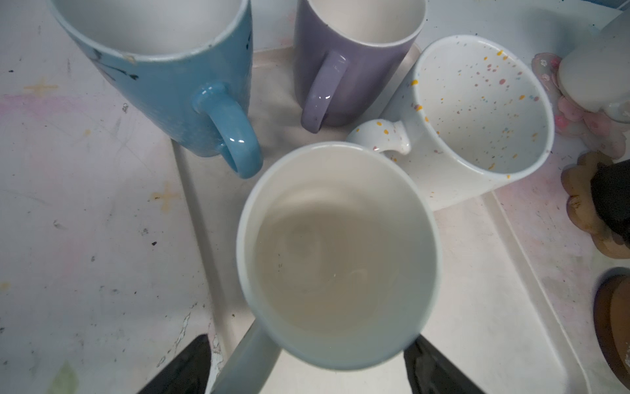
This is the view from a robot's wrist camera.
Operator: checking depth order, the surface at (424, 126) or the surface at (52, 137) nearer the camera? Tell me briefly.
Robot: I'd say the surface at (424, 126).
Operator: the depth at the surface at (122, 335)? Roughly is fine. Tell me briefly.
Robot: The camera is 0.15 meters from the surface at (122, 335).
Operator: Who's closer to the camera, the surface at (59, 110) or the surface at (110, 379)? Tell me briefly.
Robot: That would be the surface at (110, 379).
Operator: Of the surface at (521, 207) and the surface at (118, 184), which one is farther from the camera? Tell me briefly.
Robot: The surface at (521, 207) is farther.
